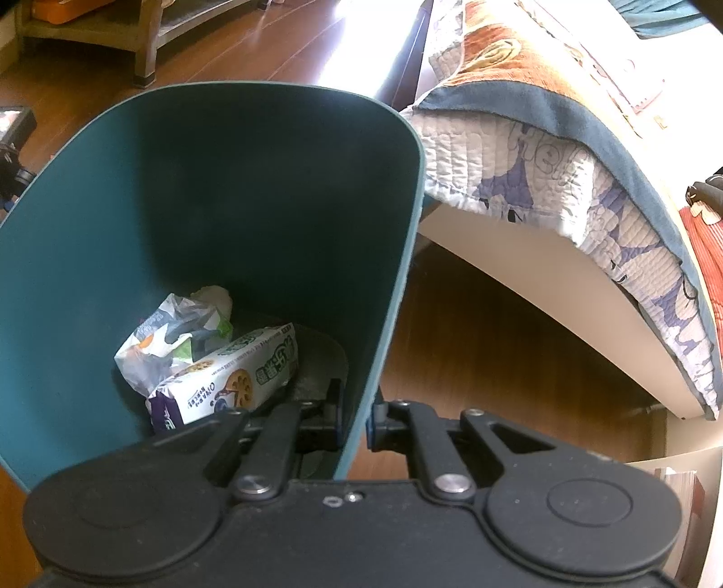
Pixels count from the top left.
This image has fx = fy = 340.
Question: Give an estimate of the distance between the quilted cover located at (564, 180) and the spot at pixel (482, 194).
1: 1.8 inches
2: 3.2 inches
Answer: 2

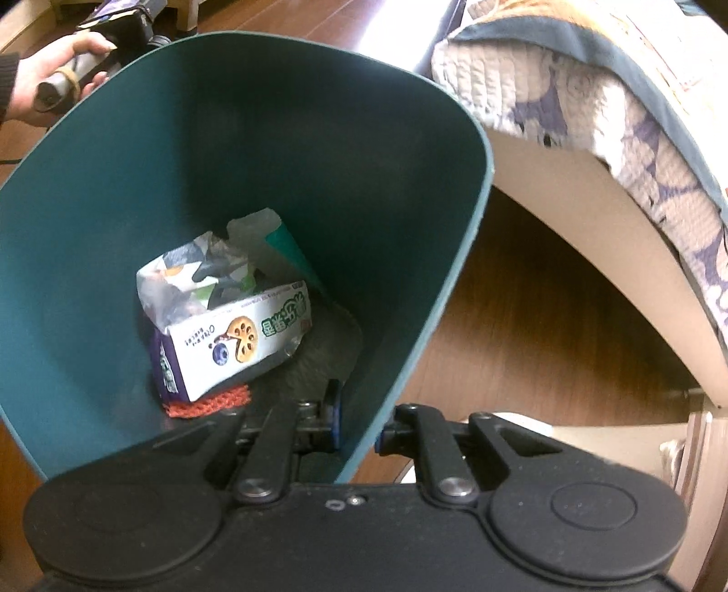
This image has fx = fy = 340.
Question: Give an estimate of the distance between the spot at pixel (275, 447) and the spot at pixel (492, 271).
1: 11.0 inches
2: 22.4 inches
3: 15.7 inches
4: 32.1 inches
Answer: 2

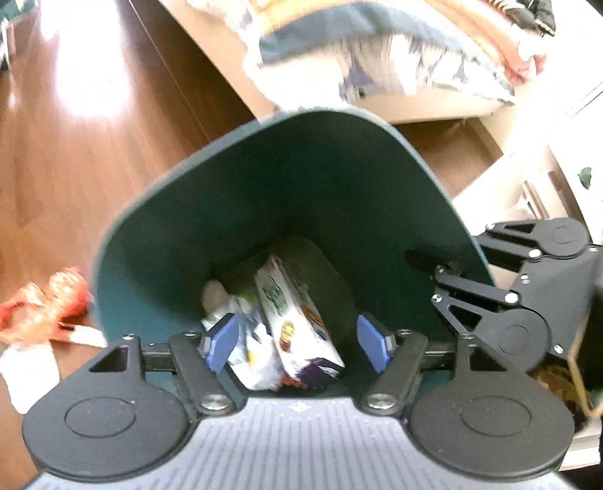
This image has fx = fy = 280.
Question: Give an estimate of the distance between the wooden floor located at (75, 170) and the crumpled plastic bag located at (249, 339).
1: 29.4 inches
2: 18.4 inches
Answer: 2

